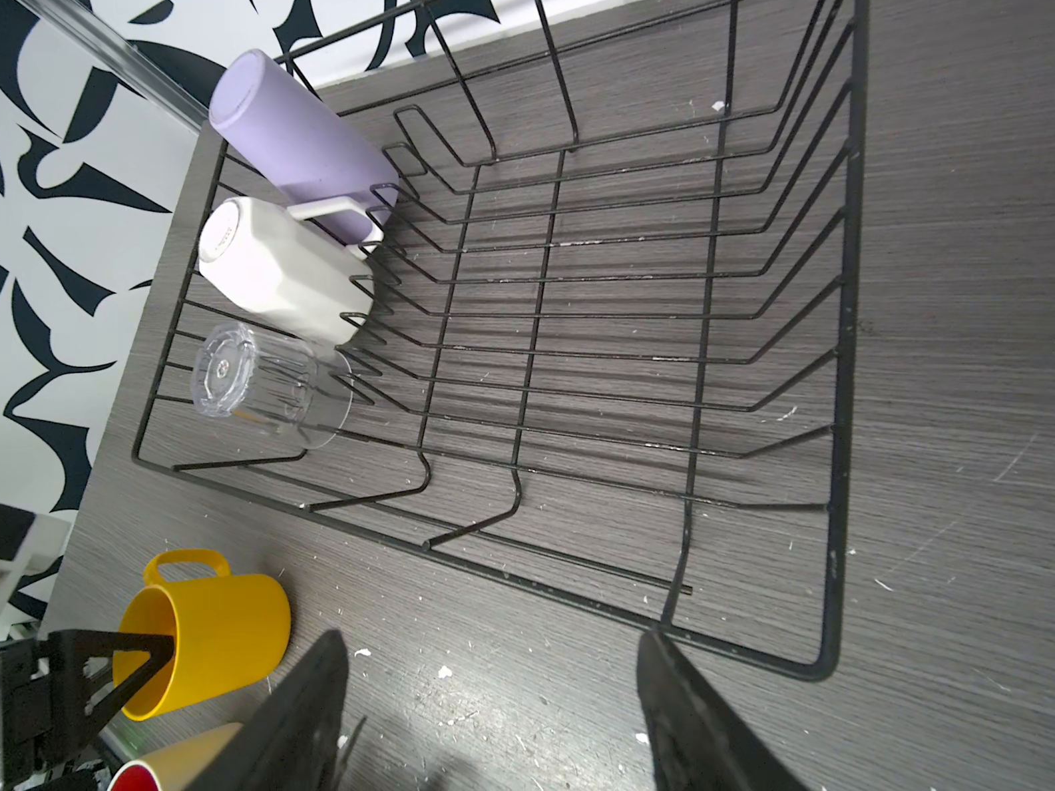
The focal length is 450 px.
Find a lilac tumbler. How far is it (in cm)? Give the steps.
Pixel: (289, 134)
Opposite edges: (267, 178), (327, 107)
Size in the image = √((327 − 267)² + (178 − 107)²) = 93 px
Real size ≈ 6.6 cm
Depth = focal length × real size / size in the image = 450 × 6.6 / 93 = 31.9 cm
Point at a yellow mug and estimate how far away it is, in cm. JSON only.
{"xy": [227, 614], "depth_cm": 32.9}
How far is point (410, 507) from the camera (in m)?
0.35
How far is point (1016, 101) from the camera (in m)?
0.24
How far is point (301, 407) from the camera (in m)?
0.33
